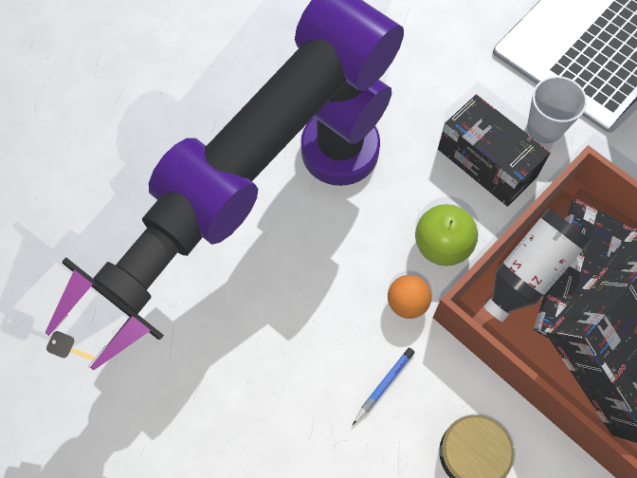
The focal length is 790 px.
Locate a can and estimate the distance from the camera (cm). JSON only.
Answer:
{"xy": [476, 449], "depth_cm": 94.8}

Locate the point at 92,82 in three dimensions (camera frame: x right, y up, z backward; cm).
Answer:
(-34.3, 23.6, -119.2)

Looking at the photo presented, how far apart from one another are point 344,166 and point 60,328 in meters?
0.441

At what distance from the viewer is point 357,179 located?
3.657ft

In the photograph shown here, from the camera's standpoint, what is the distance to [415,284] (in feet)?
3.306

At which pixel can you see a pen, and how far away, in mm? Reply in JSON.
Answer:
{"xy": [385, 383], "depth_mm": 1003}

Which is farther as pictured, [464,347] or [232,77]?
[232,77]

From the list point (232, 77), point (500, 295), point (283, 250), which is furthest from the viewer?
point (232, 77)

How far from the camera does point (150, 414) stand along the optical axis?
0.998m

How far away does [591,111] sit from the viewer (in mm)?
1156

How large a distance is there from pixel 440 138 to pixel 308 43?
0.305 m

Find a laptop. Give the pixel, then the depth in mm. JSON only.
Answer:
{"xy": [609, 47], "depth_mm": 1197}

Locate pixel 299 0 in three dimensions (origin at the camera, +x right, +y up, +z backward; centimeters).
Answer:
(-3.1, 37.6, -125.0)

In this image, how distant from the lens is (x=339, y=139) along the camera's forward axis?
1048mm

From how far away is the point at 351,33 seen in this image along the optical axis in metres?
0.864

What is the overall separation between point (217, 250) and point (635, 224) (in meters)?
0.573

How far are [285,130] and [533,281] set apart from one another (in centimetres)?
34.5

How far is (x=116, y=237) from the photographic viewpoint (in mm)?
1093

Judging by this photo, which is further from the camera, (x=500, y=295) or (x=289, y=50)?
(x=289, y=50)

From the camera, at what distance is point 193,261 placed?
107.9 centimetres

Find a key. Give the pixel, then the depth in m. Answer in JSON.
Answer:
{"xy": [64, 346], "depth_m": 0.829}
